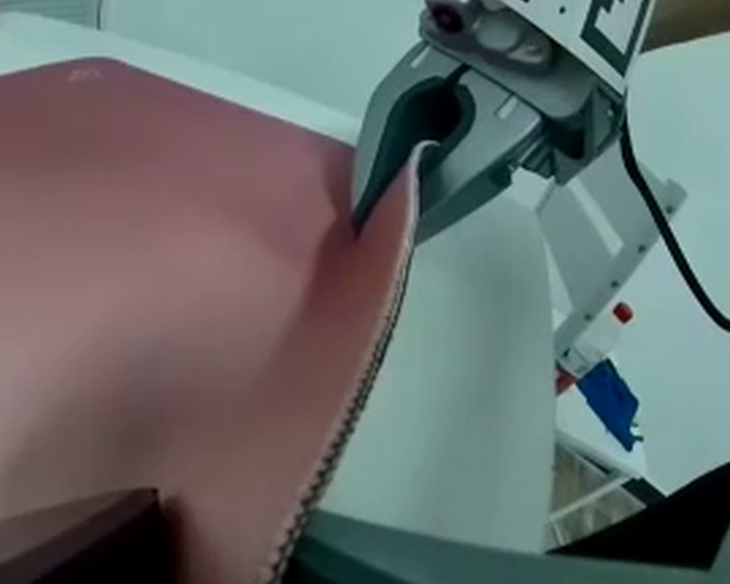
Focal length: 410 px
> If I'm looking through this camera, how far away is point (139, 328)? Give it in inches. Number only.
5.3
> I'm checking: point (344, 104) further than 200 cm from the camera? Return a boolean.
False
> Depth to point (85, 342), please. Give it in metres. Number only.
0.121
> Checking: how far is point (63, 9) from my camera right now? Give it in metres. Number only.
0.710
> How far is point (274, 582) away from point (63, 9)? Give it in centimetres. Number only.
122.9
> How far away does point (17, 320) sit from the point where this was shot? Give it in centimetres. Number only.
11.0
